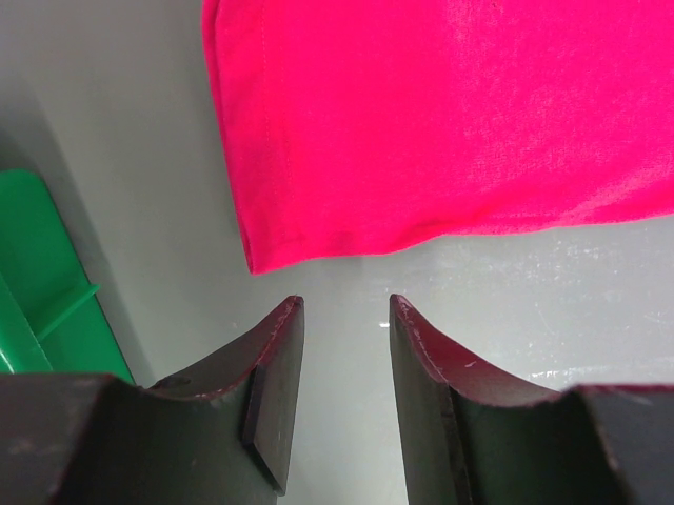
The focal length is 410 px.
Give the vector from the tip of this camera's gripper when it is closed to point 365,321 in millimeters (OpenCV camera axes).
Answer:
(10, 12, 36)

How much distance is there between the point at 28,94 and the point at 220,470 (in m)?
0.16

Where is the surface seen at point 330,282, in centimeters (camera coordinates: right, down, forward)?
(-0.5, 1.3, 17.7)

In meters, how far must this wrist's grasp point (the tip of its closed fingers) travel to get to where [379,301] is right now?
0.04

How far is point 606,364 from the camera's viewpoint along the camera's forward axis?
193 millimetres

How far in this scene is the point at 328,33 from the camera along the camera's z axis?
0.449 feet

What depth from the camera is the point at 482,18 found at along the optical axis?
134 millimetres

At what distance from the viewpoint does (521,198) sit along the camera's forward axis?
0.16 metres

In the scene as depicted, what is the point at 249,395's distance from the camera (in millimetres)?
70

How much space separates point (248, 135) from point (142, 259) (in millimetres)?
73

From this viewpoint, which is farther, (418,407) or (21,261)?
(21,261)

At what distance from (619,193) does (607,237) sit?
0.063 feet

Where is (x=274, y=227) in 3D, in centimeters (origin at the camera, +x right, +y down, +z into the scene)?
(-2.7, -1.0, 16.3)

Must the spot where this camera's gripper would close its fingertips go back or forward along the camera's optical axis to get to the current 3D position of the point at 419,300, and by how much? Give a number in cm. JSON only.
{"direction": "forward", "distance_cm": 3.1}

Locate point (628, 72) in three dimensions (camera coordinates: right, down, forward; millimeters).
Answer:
(98, -62, 140)

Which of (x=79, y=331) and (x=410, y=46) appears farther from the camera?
(x=79, y=331)

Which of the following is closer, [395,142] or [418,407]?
[418,407]

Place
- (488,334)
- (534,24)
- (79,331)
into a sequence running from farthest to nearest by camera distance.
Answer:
(488,334) → (79,331) → (534,24)

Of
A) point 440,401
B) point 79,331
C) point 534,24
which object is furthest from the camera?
point 79,331

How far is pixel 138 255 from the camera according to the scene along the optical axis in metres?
0.17

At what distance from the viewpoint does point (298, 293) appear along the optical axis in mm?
180

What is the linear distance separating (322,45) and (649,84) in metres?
0.11

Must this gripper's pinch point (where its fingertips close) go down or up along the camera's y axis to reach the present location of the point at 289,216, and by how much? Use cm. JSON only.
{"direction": "up", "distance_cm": 3.4}

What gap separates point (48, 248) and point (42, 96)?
0.06 metres

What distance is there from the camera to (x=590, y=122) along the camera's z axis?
0.15m

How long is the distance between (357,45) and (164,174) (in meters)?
0.09

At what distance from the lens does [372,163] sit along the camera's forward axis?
0.15 meters
